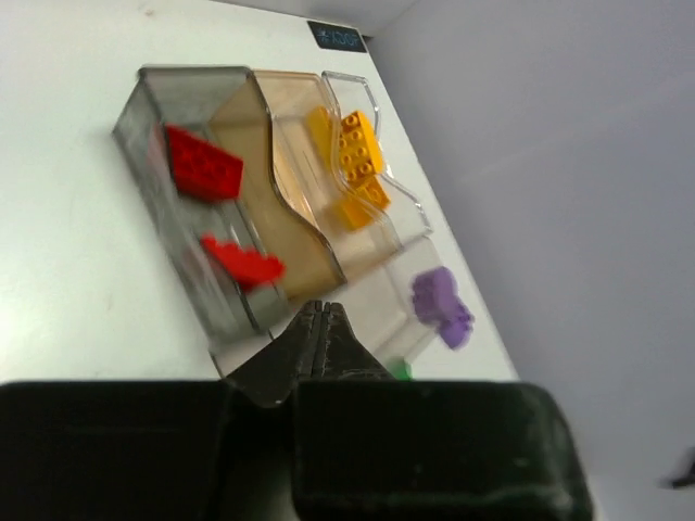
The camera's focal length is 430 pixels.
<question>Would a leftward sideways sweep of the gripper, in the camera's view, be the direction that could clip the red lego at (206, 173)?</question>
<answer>yes</answer>
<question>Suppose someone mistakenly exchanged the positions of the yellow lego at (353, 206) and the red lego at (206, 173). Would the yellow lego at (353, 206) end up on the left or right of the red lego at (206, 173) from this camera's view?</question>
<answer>left</answer>
